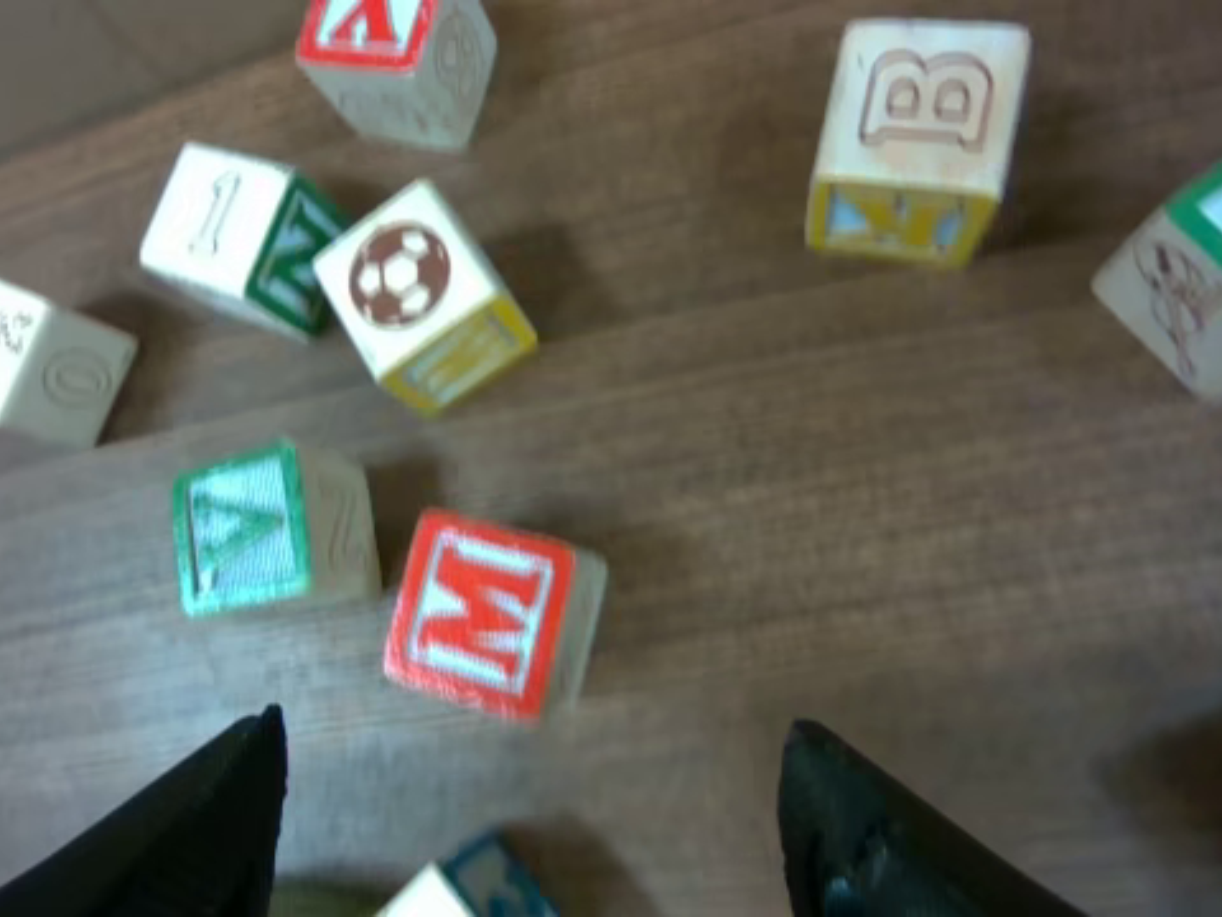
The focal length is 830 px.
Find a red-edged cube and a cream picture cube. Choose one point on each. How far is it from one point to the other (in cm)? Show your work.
Red-edged cube: pixel (502, 589), depth ≈ 14.3 cm
Cream picture cube: pixel (26, 365), depth ≈ 18.5 cm
Gap across the image ≈ 11.7 cm
Depth gap = 18.5 − 14.3 = 4.2 cm
Straight-line distance = √(gap across the image² + depth gap²) = √(11.7² + 4.2²) = 12.4 cm
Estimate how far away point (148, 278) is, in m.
0.217
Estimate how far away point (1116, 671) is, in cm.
14.2
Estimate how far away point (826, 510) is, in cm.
16.0
